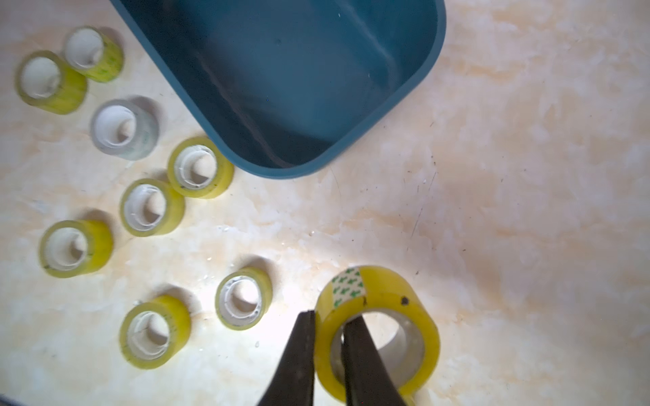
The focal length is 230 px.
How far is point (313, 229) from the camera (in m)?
0.201
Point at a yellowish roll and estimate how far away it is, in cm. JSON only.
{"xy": [150, 343], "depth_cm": 19.2}
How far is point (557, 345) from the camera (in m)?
0.185
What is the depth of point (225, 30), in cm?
21.5
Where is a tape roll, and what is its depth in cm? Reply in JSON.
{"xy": [364, 289], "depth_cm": 8.0}
